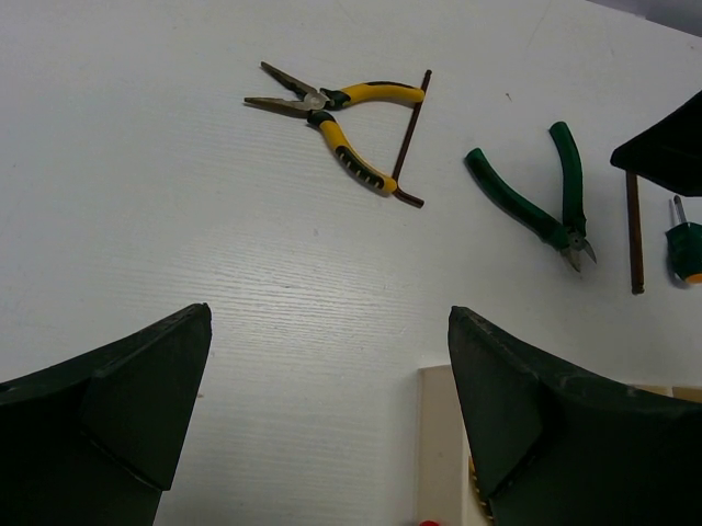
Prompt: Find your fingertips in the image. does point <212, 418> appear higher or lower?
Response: Lower

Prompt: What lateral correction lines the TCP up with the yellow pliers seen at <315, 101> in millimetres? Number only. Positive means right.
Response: -21

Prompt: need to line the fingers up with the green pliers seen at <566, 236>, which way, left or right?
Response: right

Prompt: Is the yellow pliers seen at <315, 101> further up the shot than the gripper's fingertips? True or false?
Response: True

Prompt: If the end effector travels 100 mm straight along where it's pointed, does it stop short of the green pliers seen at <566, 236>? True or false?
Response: True

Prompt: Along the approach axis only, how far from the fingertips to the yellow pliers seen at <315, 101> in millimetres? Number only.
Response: 271

